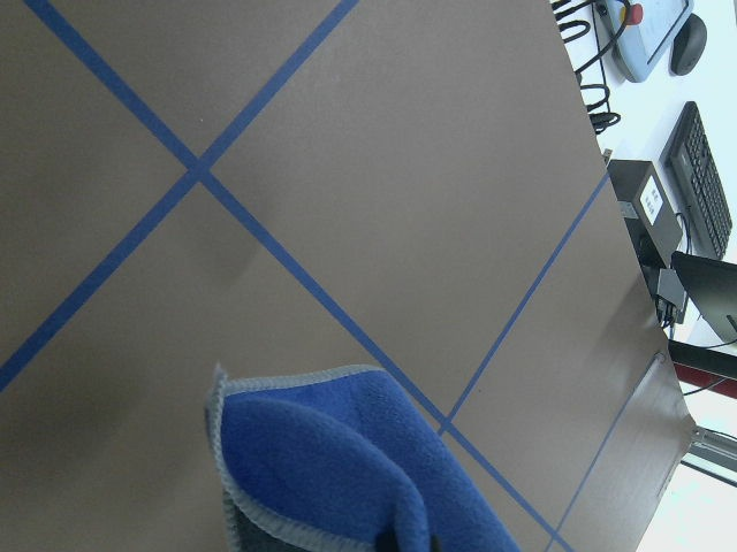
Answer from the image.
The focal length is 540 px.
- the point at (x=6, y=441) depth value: 0.326 m
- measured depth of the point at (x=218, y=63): 0.360 m
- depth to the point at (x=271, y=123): 0.394 m
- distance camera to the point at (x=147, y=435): 0.384 m
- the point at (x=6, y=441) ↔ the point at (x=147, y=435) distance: 0.087 m
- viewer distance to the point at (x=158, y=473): 0.395 m
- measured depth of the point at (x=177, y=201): 0.363 m
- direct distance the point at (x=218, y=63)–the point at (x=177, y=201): 0.097 m
